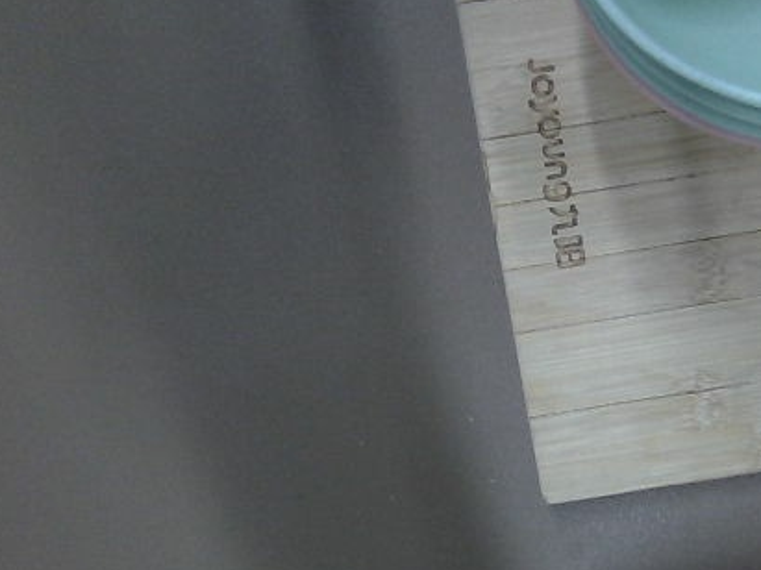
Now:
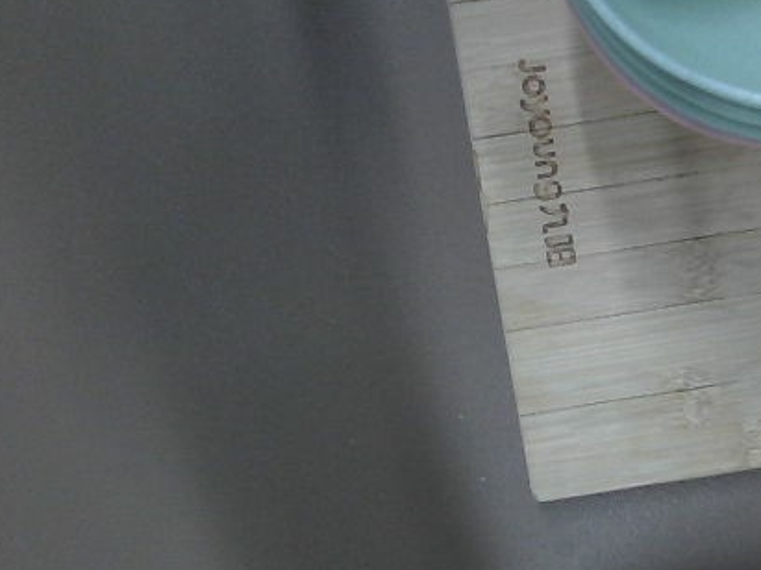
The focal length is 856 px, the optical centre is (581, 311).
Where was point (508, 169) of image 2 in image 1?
[517, 170]
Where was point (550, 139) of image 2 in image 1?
[560, 140]
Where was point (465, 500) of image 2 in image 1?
[475, 502]
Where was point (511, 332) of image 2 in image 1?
[522, 333]
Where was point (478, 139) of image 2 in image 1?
[487, 140]
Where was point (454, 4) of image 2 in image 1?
[462, 4]
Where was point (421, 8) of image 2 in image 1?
[429, 8]
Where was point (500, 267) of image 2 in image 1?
[510, 268]
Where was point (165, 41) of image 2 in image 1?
[173, 43]
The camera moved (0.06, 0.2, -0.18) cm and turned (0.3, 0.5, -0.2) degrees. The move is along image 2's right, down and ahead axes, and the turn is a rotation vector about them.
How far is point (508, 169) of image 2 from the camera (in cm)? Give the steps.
Match in image 1: (517, 170)
Lens distortion: small
With the camera's turn undone = (517, 170) rotated by (-0.3, -0.5, 0.2) degrees = (510, 174)
Parallax in y = 174 - 169 = 5 px, too small to triangulate
Estimated depth ~ 29.1 cm
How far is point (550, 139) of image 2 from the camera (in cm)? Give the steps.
Match in image 1: (560, 140)
Lens distortion: small
With the camera's turn undone = (560, 140) rotated by (-0.3, -0.5, 0.2) degrees = (553, 145)
Parallax in y = 145 - 139 = 6 px, too small to triangulate
Estimated depth ~ 29.1 cm
